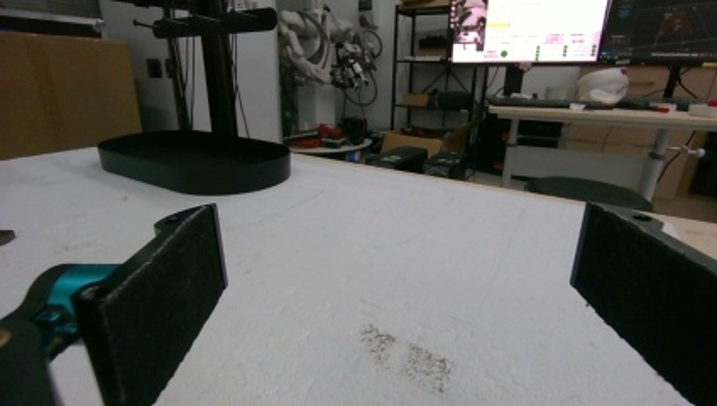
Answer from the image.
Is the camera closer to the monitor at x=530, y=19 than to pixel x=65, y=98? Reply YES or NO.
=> NO
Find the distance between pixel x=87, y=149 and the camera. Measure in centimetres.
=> 60.1 centimetres
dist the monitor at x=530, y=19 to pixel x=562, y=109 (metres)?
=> 0.482 metres
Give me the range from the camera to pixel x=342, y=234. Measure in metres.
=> 0.307 metres
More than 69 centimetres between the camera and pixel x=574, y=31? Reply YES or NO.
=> YES
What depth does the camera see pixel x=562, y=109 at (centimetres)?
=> 129.5 centimetres
